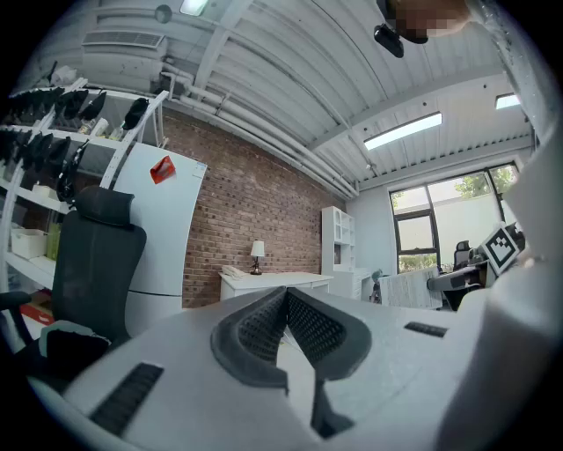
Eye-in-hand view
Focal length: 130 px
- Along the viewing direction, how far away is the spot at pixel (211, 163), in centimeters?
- 135.0 cm.
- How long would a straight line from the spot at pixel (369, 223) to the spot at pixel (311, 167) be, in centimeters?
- 191.3 cm.
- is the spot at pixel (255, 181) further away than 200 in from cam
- No.
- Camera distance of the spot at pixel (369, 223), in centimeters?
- 281.2 cm.
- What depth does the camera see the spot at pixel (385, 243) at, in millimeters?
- 2467 mm.
